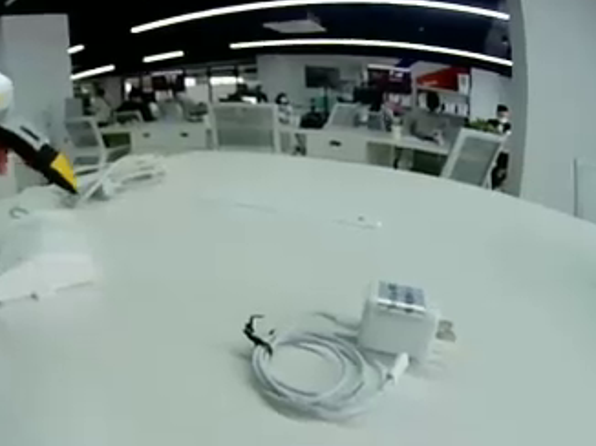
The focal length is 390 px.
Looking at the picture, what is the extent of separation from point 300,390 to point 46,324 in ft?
0.626

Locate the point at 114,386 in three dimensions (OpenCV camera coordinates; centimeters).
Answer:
(-9.9, 8.9, 18.0)

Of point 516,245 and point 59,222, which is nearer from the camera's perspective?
point 59,222

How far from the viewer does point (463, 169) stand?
1.686m

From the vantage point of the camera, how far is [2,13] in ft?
10.951

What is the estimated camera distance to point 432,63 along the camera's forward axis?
5.124 meters

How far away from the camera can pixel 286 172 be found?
85.1cm

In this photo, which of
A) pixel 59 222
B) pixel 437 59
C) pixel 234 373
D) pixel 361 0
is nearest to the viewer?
pixel 234 373

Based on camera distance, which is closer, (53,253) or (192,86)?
(53,253)

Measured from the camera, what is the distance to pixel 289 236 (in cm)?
43.7

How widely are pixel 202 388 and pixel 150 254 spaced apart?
211mm

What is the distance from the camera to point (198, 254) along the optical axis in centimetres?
37.3

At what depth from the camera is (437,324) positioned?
0.731 feet

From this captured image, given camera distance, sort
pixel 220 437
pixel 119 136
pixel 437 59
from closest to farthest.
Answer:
pixel 220 437 → pixel 119 136 → pixel 437 59

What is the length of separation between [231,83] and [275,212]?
5.396 metres

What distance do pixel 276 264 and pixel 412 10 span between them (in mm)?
5249

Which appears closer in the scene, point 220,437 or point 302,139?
point 220,437

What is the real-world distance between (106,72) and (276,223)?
5967 mm

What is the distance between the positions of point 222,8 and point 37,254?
517.5cm

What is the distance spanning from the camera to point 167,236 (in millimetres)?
420

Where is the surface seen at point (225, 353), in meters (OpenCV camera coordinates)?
(-0.042, 0.079, 0.221)

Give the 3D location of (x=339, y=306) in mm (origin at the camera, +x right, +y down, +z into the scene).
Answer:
(33, 62, 292)

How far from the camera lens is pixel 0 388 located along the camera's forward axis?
6.27 inches
